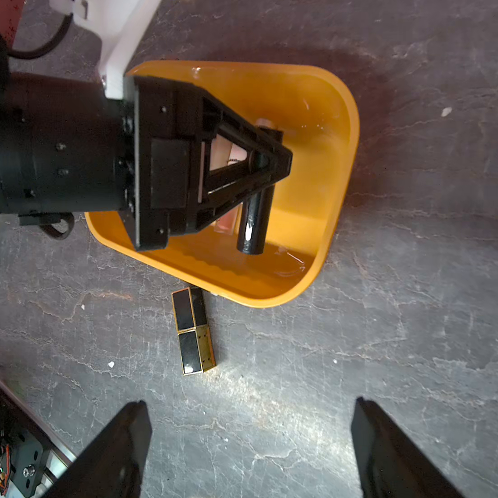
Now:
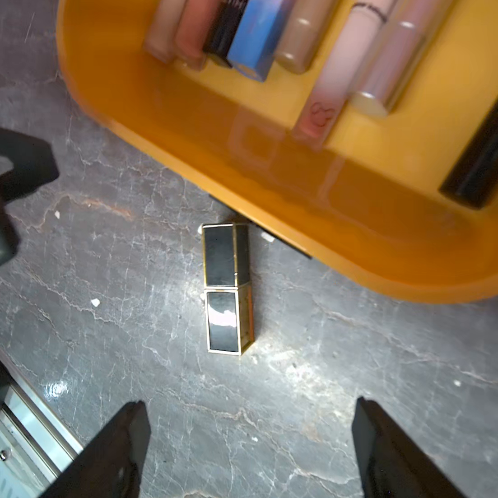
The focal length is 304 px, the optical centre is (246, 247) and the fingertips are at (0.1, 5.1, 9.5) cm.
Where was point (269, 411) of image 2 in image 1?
[232, 414]
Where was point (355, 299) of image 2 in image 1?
[269, 321]
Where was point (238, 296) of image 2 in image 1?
[198, 333]
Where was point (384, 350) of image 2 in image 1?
[292, 350]
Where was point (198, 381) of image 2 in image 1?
[184, 406]
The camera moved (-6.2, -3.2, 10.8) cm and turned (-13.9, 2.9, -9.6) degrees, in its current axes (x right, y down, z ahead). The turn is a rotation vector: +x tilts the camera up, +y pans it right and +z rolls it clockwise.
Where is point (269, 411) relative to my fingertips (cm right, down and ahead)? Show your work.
Same point in image 1: (232, 414)
Lens distortion: small
With the camera's turn undone = (232, 414) rotated by (13.9, -2.9, 9.6) degrees = (199, 323)
Parallax in y = 323 - 411 = -88 px
Pixels from centre = 323 - 247 = 76 px
Depth = (focal length × move down - pixels from centre × move ahead) / parallax = (304 × (-3.2) - 76 × 10.8) / (-88) = (-972.8 - 820.8) / (-88) = -1793.6 / (-88) = 20.4 cm
Right of the camera ≈ 1.5 cm
Down from the camera ≈ 10.3 cm
Offset = (right, down, depth) - fingertips = (1.5, 10.3, 20.4) - (0.1, 5.1, 9.5) = (1.4, 5.2, 10.9) cm
Between the fingers? no
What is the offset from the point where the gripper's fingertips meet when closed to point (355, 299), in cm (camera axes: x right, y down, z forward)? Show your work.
Same point in image 1: (269, 321)
Lens distortion: small
With the camera's turn undone = (269, 321) rotated by (13.9, -2.9, 9.6) degrees = (247, 248)
Parallax in x = 247 - 355 = -108 px
Pixels from centre = 247 - 246 = 1 px
Depth = (focal length × move right - pixels from centre × move ahead) / parallax = (304 × (-6.2) - 1 × 10.8) / (-108) = (-1884.8 - 10.8) / (-108) = -1895.6 / (-108) = 17.6 cm
Right of the camera ≈ 6.2 cm
Down from the camera ≈ 2.8 cm
Offset = (right, down, depth) - fingertips = (6.2, 2.8, 17.6) - (0.1, 5.1, 9.5) = (6.1, -2.3, 8.1) cm
Between the fingers? no
